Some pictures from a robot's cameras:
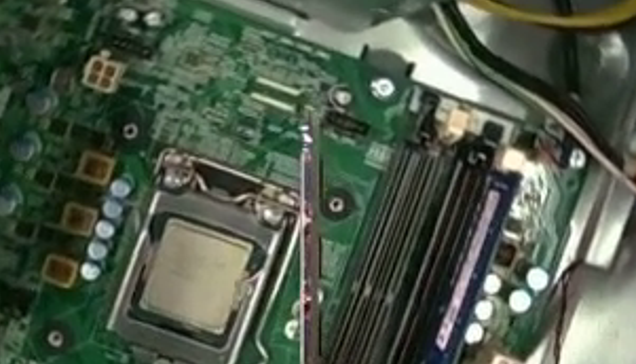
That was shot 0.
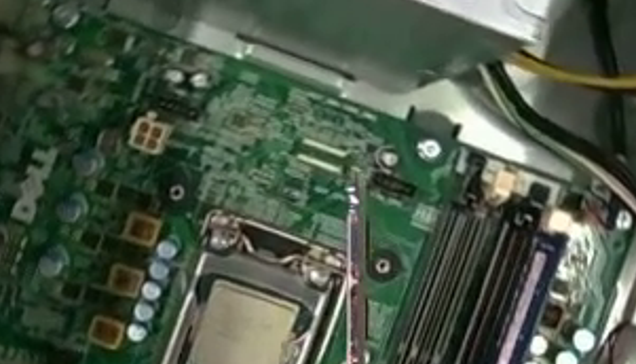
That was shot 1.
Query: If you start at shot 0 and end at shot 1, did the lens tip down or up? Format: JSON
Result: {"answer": "up"}
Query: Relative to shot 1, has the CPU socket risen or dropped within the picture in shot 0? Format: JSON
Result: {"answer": "risen"}
